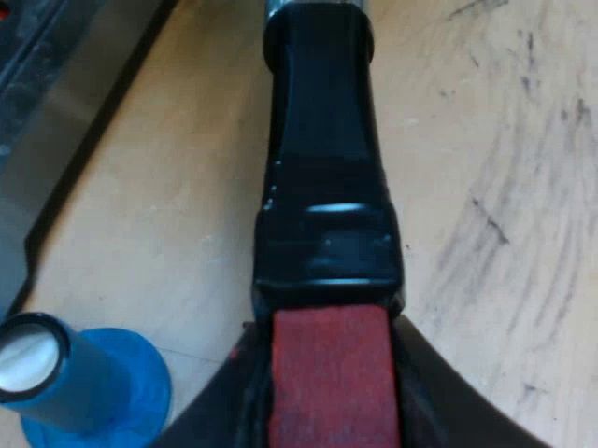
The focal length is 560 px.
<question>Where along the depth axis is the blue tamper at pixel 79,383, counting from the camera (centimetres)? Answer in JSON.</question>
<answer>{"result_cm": 15.6}</answer>
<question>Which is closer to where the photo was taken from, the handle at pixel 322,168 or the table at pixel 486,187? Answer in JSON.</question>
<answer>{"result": "handle"}</answer>
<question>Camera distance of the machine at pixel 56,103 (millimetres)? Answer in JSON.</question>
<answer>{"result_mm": 212}</answer>
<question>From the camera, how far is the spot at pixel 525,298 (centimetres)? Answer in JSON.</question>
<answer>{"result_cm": 22.5}</answer>
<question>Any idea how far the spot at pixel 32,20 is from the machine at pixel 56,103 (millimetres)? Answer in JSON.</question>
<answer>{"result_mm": 34}</answer>
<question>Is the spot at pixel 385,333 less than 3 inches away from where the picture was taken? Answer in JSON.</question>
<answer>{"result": false}</answer>
